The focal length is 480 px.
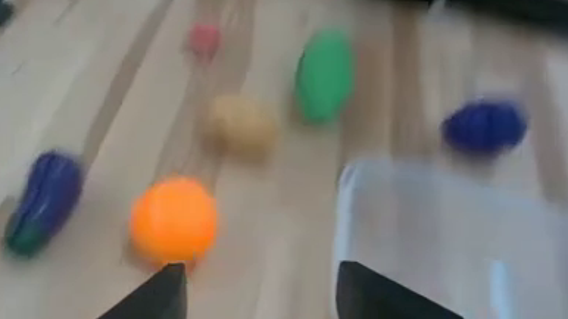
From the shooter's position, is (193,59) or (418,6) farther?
(418,6)

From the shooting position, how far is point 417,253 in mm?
354

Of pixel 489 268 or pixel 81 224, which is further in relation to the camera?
pixel 489 268

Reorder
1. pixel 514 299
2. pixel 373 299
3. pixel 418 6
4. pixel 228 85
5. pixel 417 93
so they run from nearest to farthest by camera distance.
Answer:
pixel 373 299 → pixel 514 299 → pixel 228 85 → pixel 417 93 → pixel 418 6

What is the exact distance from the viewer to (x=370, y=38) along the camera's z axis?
0.509 metres

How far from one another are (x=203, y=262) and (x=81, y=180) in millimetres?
95

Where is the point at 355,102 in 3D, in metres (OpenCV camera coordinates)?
(0.061, -0.050, 0.442)

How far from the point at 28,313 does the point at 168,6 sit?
1.045 ft

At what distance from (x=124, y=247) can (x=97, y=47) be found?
19.7cm

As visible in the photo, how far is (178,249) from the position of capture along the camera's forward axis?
0.903ft

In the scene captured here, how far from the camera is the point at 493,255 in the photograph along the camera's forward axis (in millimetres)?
372

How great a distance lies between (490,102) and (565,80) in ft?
0.595

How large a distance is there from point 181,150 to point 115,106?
0.066 meters

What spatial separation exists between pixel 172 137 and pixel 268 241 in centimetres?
11.1

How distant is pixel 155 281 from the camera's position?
0.091 metres

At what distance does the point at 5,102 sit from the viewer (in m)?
0.342

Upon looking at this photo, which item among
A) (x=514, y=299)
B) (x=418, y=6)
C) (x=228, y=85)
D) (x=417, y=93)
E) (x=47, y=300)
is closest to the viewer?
(x=47, y=300)

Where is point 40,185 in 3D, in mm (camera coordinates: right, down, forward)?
(-148, 16, 273)

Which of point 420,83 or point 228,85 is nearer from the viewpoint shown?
point 228,85

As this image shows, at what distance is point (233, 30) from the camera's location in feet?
1.524

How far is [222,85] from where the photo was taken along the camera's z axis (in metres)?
0.413

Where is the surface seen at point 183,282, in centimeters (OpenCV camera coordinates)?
(-2.0, 2.5, 9.3)

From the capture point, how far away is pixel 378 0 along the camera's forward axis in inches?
22.04
